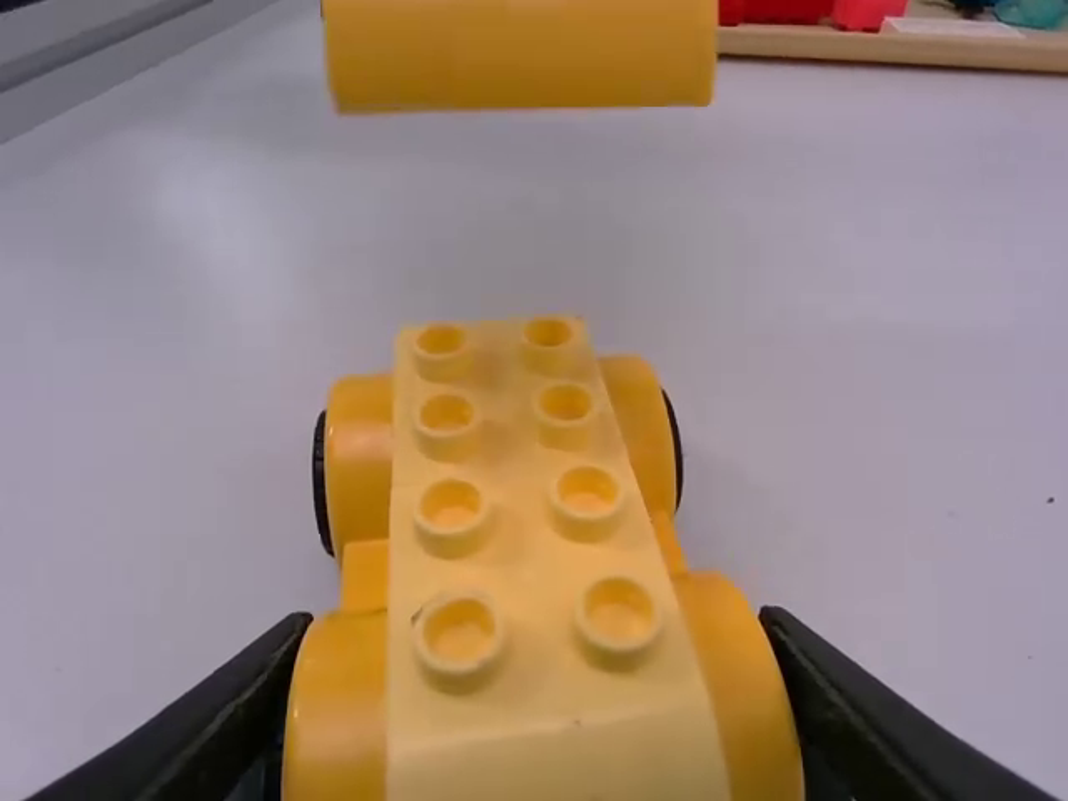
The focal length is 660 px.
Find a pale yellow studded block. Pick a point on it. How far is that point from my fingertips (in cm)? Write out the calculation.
Where the fingertips would meet: at (540, 648), depth ≈ 9.5 cm
Pale yellow studded block: at (546, 676), depth ≈ 6.4 cm
Ahead = object depth − fingertip depth = 6.4 − 9.5 = -3.1 cm
Right of the fingertips ≈ 0.0 cm
Down from the fingertips ≈ -0.8 cm
Total distance = √(ahead² + right² + down²) = √((-3.1)² + 0.0² + (-0.8)²) = 3.2 cm
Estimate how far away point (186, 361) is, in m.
0.168
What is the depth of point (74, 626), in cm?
11.3
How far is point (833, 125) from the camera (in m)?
0.295
